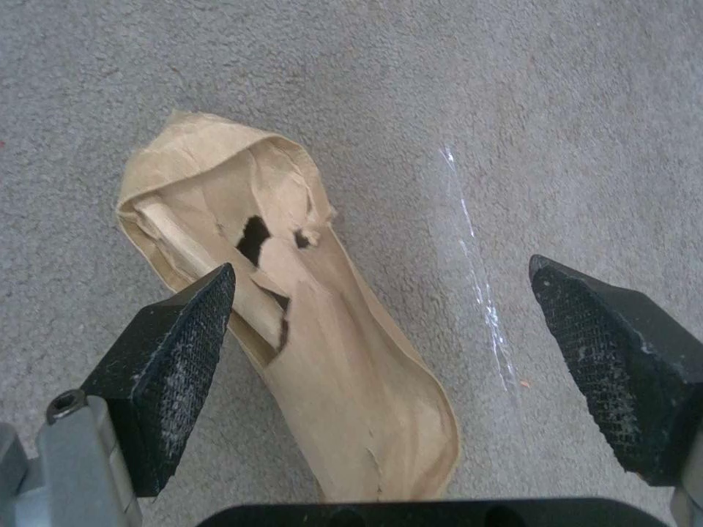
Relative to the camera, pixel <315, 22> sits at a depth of 0.225 m.
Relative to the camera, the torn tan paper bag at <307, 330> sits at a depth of 0.138 m.
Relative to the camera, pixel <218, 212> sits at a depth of 0.144 m.
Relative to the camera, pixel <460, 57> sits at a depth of 0.262 m.
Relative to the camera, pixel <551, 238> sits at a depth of 0.280 m.
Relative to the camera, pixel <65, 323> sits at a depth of 0.171 m.
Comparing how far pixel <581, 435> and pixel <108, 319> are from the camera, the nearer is pixel <108, 319>.
